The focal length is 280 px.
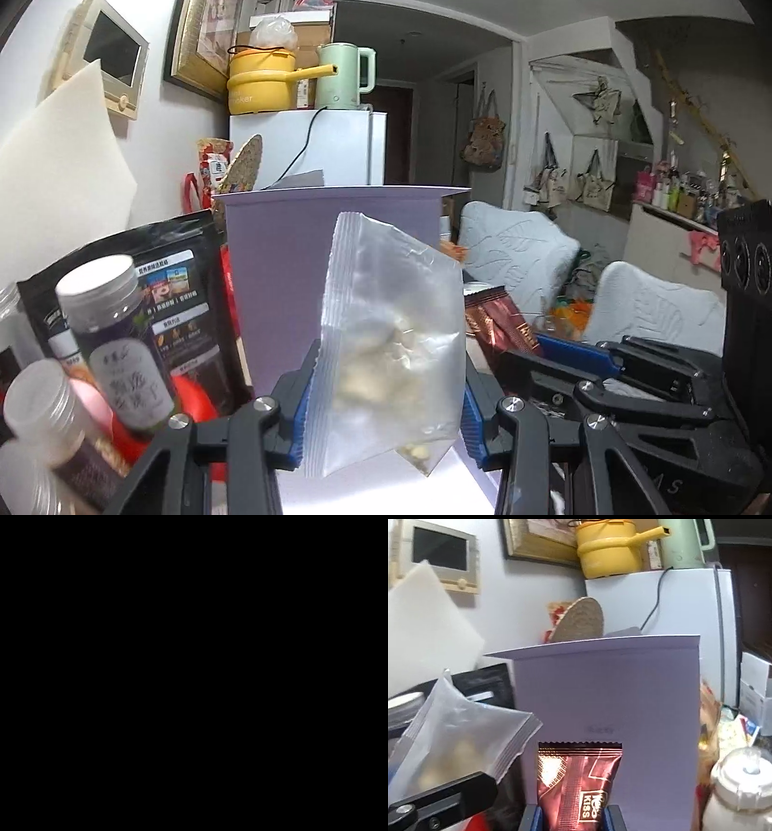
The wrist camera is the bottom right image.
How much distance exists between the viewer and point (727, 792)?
247 millimetres

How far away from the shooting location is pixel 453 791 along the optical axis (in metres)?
0.106

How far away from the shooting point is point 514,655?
32.8 cm

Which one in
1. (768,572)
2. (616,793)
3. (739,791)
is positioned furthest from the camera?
(768,572)

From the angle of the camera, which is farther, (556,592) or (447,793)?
(556,592)

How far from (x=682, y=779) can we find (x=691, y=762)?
0.071ft

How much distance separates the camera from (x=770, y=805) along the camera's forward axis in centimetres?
22.4

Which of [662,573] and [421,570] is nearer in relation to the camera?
[421,570]

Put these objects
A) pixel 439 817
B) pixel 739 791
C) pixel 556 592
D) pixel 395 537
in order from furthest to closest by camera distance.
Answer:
1. pixel 556 592
2. pixel 395 537
3. pixel 739 791
4. pixel 439 817

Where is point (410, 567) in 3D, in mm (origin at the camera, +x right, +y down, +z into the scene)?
(-311, -223, 443)

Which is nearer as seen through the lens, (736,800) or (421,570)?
(736,800)

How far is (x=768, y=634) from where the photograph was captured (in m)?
3.067

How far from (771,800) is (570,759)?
238 mm

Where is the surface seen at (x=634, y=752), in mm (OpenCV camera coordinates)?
(60, 83, 299)

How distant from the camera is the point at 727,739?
520mm

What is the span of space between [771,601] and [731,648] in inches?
118.22

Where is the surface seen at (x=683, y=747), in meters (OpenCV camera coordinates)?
(0.110, 0.072, 0.279)

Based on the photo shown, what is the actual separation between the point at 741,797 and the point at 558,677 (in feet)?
0.783

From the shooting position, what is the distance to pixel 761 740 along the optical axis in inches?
23.34

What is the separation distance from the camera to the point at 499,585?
28.02 inches

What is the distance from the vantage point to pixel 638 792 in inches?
11.75

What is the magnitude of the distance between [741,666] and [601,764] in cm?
81.7

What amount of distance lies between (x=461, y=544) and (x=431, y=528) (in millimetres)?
88
